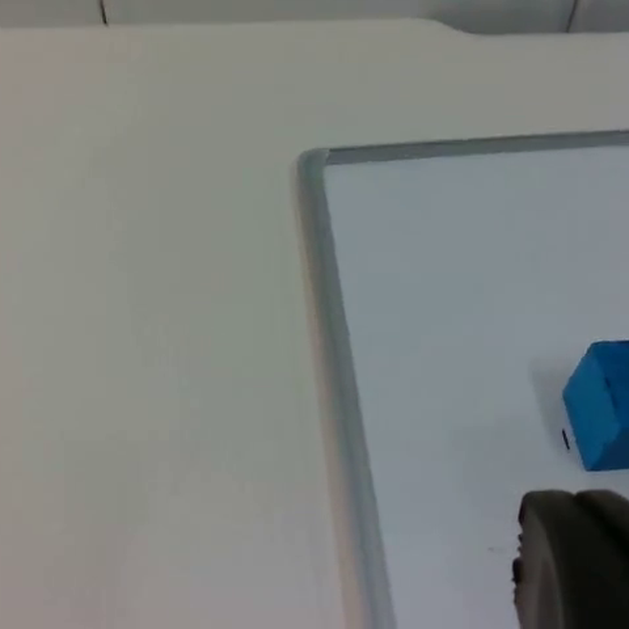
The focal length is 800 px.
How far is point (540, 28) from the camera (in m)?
0.694
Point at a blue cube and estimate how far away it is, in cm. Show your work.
Pixel: (623, 419)
Edges: (617, 341), (617, 468)
Size in pixels = 468 − 341 = 127 px
True size ≈ 6.5 cm
Distance from the camera = focal length × true size ÷ size in pixels = 800 × 6.5 ÷ 127 = 40.9 cm
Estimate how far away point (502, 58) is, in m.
0.623
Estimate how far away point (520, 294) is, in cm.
48.4
